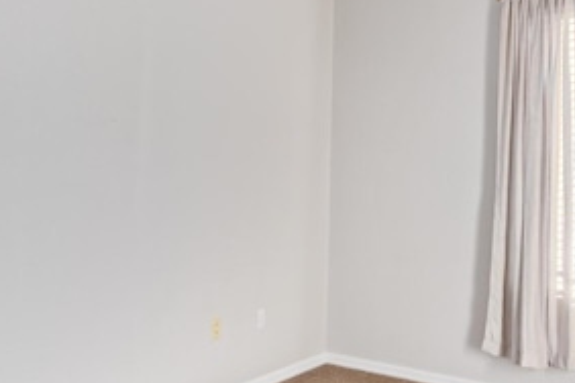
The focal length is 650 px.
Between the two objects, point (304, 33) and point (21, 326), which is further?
point (304, 33)

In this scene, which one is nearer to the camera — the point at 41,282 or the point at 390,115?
the point at 41,282

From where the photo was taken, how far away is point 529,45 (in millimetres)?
3550

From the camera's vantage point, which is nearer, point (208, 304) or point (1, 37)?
point (1, 37)

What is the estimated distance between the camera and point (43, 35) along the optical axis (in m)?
2.60

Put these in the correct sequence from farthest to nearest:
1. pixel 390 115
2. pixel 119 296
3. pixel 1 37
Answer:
1. pixel 390 115
2. pixel 119 296
3. pixel 1 37

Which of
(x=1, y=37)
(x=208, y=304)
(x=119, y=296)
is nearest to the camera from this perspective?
(x=1, y=37)

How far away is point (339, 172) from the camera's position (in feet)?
14.3

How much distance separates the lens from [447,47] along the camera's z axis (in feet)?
12.9

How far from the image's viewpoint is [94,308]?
2.79 meters

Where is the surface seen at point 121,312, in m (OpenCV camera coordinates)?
(-0.75, 0.55, 2.91)

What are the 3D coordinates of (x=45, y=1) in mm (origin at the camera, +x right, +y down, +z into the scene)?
(-955, -752, 2606)

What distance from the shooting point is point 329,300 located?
4373 mm

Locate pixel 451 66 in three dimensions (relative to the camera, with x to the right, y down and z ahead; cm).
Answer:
(99, -75, 391)

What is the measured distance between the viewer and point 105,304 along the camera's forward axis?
2.83m

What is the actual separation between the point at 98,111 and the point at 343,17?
2.13 meters

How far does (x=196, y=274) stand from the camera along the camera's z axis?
3.33 m

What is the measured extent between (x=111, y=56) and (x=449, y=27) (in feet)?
6.83

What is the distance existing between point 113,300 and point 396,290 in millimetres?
1911

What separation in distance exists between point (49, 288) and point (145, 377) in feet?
2.33

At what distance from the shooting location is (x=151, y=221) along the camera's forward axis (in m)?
3.06

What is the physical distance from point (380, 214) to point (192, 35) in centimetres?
167

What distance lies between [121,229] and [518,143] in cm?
216
